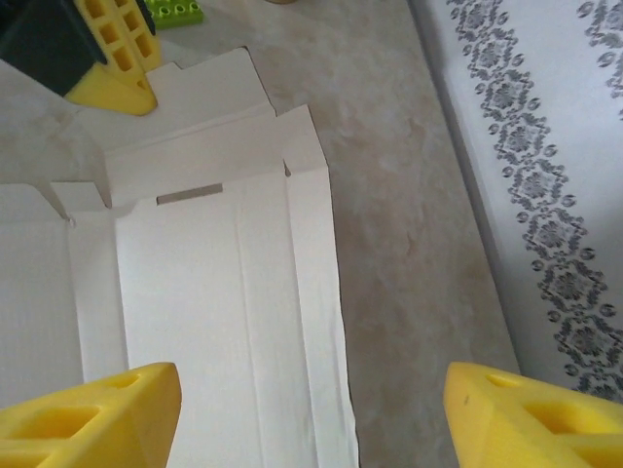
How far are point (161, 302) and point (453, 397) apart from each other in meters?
0.191

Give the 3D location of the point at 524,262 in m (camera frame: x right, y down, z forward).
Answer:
(0.257, 0.030, 0.460)

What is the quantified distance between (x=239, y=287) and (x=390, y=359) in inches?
8.88

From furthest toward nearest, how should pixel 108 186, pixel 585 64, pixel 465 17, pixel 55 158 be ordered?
pixel 465 17
pixel 585 64
pixel 55 158
pixel 108 186

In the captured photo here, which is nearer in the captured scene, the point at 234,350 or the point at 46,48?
the point at 46,48

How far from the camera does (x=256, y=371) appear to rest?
206 millimetres

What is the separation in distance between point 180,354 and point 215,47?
1.040ft

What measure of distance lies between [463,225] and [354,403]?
0.256 m

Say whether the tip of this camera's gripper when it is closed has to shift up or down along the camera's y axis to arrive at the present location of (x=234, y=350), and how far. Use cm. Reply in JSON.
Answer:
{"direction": "down", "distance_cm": 2.7}

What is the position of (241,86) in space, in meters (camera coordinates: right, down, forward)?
(-0.035, -0.075, 0.189)

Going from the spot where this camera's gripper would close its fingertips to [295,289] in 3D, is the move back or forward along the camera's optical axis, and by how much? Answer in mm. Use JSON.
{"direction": "forward", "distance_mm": 101}

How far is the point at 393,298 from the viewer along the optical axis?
0.400 m

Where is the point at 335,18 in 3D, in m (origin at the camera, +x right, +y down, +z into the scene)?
(0.030, -0.281, 0.486)

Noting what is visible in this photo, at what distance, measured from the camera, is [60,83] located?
0.182 meters

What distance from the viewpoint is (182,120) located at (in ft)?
0.689

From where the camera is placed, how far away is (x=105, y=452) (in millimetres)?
62

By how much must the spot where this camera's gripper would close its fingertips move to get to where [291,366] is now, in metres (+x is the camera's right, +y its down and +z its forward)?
(-0.011, 0.030, 0.103)

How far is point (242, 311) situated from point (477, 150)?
0.422 meters

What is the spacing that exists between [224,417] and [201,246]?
98 millimetres

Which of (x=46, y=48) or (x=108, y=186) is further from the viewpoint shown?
(x=108, y=186)

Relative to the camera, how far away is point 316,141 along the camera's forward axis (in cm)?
17.9

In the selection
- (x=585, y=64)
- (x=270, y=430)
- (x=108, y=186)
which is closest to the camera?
(x=270, y=430)

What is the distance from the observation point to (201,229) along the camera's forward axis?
221 millimetres

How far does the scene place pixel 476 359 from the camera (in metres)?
0.423

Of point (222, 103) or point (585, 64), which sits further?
point (585, 64)

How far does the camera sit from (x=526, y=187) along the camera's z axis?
0.452 metres

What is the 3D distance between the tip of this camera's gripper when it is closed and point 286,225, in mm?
112
